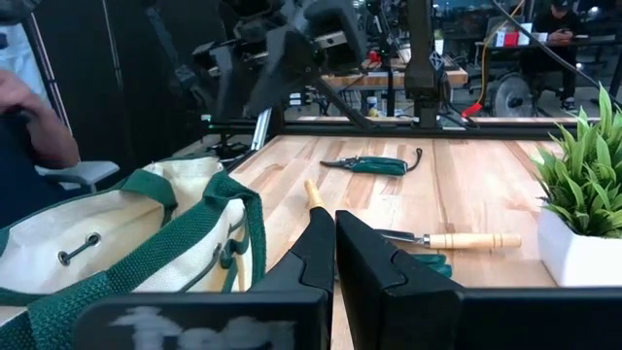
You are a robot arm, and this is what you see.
Q1. Is the claim 'the handle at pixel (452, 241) is not on the left side of the photo' correct?
A1. Yes

Q2. When listing objects in order starting from the image's right edge, does the handle come before or after the gripper?
A2. Before

